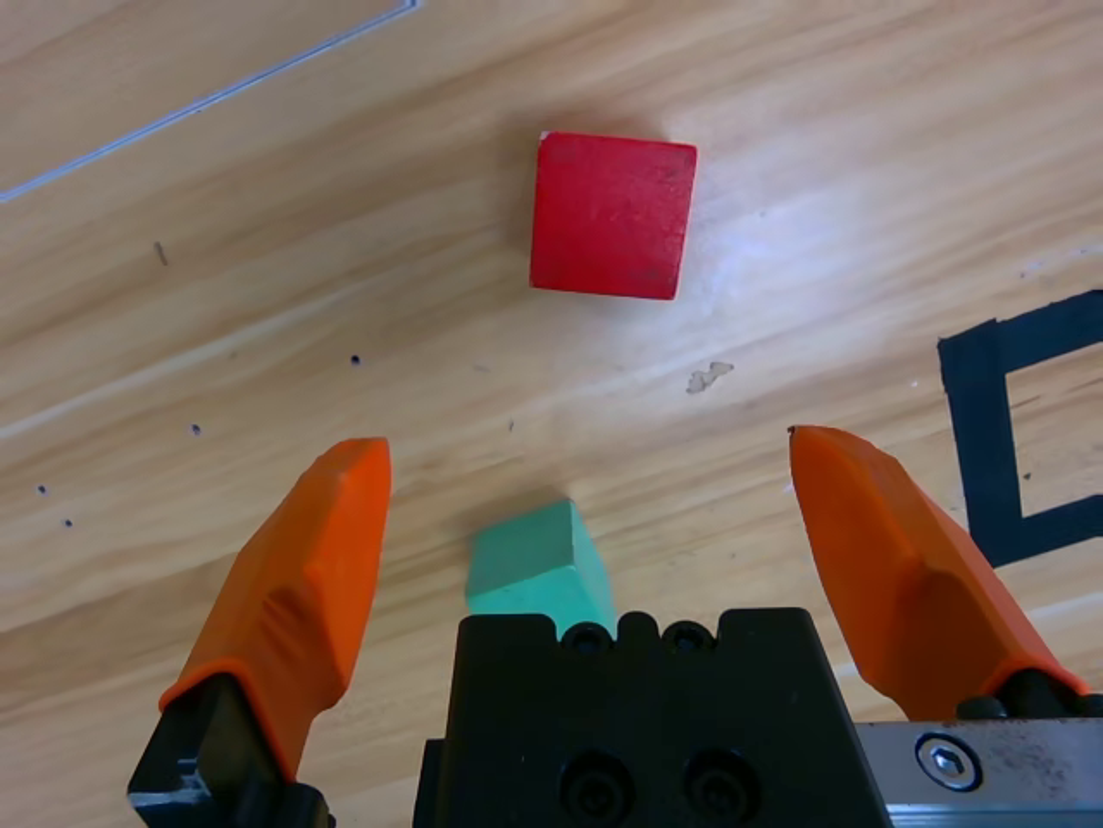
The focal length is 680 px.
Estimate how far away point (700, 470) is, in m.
0.250
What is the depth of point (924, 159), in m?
0.206
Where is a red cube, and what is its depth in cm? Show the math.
Pixel: (610, 194)
Endpoints: (604, 294), (619, 138)
Apparent size = √((619 − 604)² + (294 − 138)²) = 157 px
Physical size ≈ 3.9 cm
Distance from the camera = focal length × physical size ÷ apparent size = 680 × 3.9 ÷ 157 = 16.9 cm
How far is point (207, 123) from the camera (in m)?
0.204
